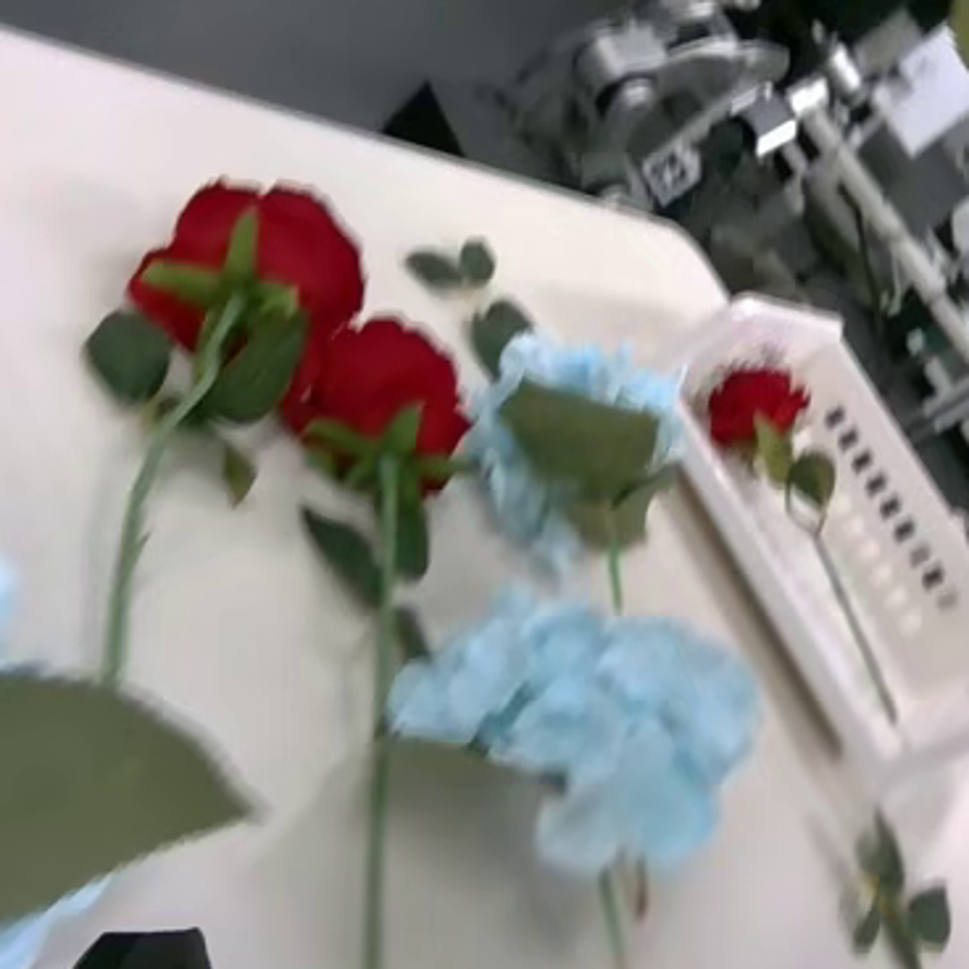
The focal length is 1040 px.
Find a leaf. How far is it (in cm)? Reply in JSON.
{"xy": [127, 356], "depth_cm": 42.4}
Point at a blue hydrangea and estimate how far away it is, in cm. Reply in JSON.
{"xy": [628, 738], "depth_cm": 40.4}
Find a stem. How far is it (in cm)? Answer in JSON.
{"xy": [211, 356], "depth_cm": 43.7}
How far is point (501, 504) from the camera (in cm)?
57.3
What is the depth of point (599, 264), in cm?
93.5
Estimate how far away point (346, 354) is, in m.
0.479
